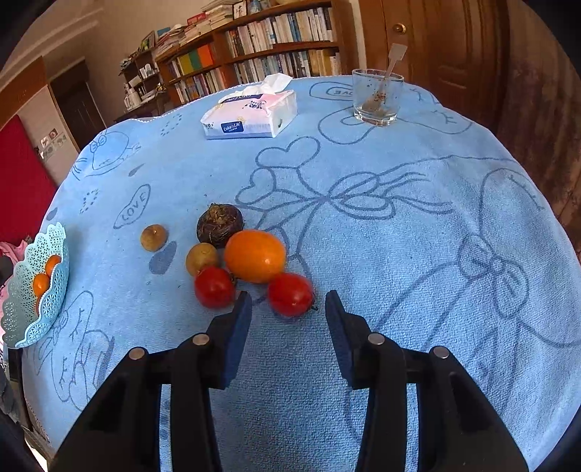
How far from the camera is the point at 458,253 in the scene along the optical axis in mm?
134

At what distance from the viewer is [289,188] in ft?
0.680

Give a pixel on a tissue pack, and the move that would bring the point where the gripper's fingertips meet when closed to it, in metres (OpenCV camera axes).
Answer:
(251, 113), offset (-0.050, -0.202, 0.128)

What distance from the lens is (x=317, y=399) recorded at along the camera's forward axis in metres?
0.101

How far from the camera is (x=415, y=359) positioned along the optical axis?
65mm

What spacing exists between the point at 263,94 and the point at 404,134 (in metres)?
0.199

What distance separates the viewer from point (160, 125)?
429 mm

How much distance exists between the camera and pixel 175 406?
0.043 m

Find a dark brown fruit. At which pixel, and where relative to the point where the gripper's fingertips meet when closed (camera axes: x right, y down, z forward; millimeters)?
(220, 225), offset (-54, -47, 38)

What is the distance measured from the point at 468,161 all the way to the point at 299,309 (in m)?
0.244

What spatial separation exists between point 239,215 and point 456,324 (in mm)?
180

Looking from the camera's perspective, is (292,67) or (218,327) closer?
(218,327)

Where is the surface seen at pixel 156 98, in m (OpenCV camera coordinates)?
(-1.193, -1.279, 1.465)

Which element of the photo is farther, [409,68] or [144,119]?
[409,68]

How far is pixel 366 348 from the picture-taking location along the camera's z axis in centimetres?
7.1

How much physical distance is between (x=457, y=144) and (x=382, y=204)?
164 millimetres

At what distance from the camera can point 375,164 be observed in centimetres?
20.9

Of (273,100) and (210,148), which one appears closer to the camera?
(273,100)

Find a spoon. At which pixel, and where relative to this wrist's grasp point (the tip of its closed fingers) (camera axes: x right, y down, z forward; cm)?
(378,96), offset (11.8, -22.6, 10.5)

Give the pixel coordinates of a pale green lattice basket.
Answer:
[25, 291]

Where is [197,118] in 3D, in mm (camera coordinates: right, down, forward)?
(-190, -255, 392)
